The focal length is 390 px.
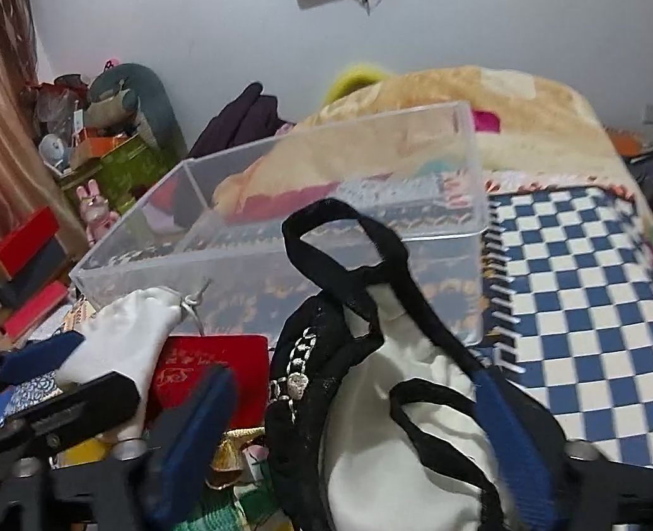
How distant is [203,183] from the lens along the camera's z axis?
34.6 centimetres

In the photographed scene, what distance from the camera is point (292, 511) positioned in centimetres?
10.3

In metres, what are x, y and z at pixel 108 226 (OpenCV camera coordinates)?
(-0.672, -0.121, 1.063)

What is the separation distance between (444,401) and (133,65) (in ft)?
6.423

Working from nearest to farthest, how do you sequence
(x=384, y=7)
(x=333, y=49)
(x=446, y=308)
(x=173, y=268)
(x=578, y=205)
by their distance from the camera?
(x=446, y=308) < (x=173, y=268) < (x=578, y=205) < (x=384, y=7) < (x=333, y=49)

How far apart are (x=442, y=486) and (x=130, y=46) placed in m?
2.063

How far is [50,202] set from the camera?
4.868 feet

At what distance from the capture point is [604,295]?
16.9 centimetres

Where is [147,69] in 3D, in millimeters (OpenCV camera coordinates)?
(-850, -914, 1517)

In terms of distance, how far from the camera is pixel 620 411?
0.399ft

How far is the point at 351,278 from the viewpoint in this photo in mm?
130

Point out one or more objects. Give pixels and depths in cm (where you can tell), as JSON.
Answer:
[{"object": "box", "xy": [319, 238]}, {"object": "red pouch", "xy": [247, 373], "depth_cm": 16.0}]

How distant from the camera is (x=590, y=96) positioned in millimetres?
1222

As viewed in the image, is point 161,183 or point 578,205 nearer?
point 578,205

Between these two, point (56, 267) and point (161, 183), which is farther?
point (56, 267)

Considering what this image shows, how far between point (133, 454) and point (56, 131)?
85.82 inches

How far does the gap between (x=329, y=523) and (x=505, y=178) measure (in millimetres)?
349

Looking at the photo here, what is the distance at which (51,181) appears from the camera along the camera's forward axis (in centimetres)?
149.8
